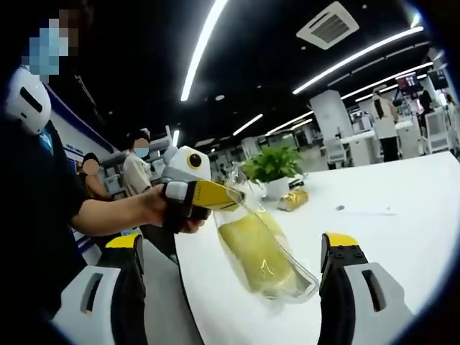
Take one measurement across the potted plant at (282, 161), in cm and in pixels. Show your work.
Real span ≈ 27.6 cm
Edges: (262, 182), (295, 149)
Span in pixels = √((295 − 262)² + (182 − 149)²) = 47 px
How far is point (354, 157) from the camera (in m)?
2.247
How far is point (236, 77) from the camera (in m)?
3.012
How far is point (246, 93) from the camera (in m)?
3.756
